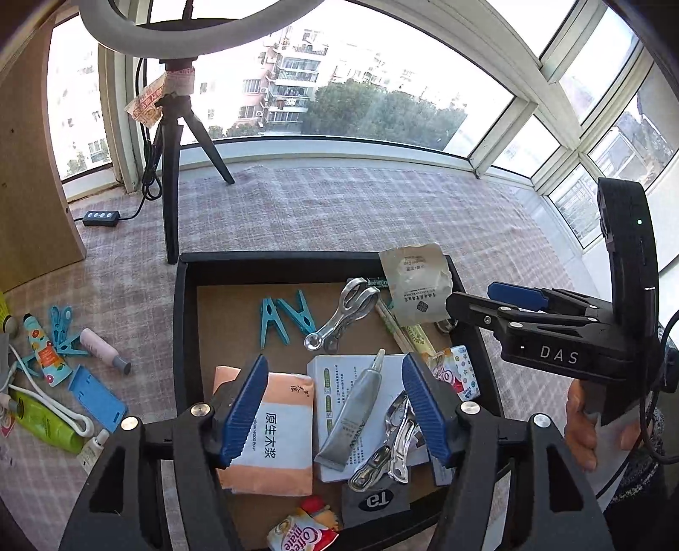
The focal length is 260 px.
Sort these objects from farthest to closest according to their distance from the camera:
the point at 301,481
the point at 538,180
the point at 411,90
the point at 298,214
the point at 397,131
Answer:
the point at 538,180
the point at 397,131
the point at 411,90
the point at 298,214
the point at 301,481

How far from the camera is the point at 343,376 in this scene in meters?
0.23

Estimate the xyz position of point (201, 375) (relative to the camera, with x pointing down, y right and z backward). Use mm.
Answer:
(96, -134, -216)

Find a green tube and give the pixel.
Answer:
(41, 420)

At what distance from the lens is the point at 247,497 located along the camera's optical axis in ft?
0.55

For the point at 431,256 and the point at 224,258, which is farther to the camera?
the point at 431,256

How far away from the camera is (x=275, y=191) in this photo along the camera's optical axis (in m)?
0.37

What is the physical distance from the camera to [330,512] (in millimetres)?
171

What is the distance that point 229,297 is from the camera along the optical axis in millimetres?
268

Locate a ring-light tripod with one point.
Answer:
(171, 190)

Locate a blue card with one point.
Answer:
(97, 396)

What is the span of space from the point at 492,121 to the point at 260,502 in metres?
0.94

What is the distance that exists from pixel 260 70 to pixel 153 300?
1.174 feet

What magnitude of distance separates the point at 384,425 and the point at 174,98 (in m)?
0.37

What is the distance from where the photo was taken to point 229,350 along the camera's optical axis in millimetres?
239

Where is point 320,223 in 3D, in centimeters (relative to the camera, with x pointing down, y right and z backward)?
(-7.5, -2.7, -37.2)

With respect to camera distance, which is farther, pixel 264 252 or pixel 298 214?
pixel 298 214

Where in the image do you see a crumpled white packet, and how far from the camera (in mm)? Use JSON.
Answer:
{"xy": [418, 279], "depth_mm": 281}

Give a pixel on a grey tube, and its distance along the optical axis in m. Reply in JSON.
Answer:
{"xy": [356, 411], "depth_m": 0.205}

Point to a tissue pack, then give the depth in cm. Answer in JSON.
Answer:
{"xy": [272, 429], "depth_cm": 17.3}

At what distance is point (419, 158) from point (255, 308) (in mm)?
535

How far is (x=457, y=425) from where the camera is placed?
0.217 feet

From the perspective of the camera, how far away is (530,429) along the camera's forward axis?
5.5 centimetres
